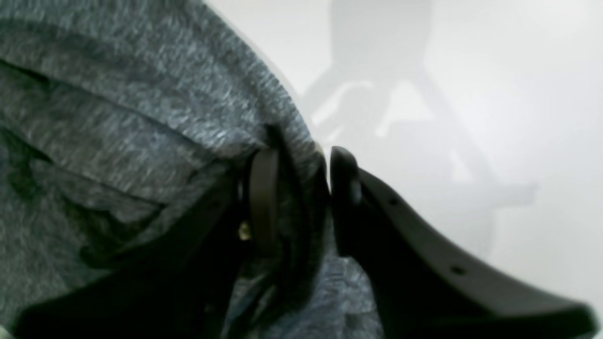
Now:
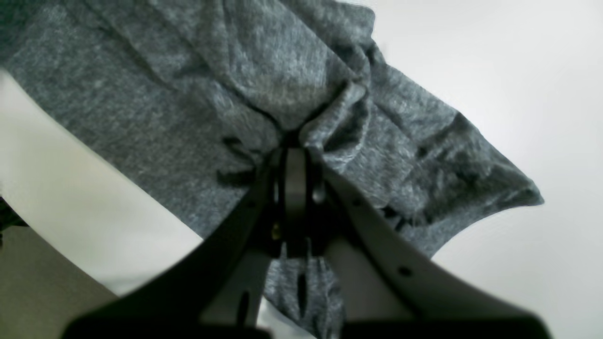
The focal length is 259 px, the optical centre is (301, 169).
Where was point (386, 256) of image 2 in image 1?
on the gripper
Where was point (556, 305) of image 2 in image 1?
out of view
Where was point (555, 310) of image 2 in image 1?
out of view
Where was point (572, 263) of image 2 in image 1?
out of view
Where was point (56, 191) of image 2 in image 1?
out of view
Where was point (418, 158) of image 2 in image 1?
out of view
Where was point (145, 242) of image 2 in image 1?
out of view
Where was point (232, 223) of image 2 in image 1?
on the gripper
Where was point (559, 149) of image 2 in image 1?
out of view
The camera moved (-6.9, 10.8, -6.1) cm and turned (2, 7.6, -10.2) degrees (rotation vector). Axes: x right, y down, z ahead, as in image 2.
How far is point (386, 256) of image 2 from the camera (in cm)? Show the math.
In image 1: it moves with the camera, so can't triangulate
Depth by eye ≈ 6.1 cm
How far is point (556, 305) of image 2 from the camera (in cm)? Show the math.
In image 1: out of view, so can't triangulate
Depth by eye ≈ 25.6 cm
